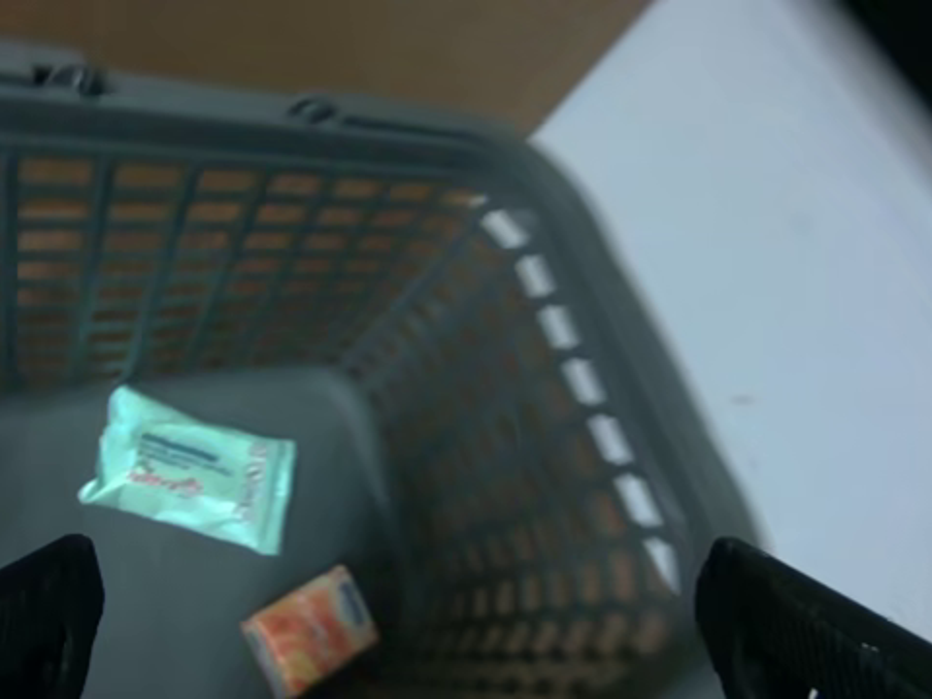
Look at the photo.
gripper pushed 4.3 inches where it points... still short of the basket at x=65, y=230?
Yes
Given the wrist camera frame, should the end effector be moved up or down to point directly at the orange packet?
down
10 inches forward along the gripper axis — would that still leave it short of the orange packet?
No
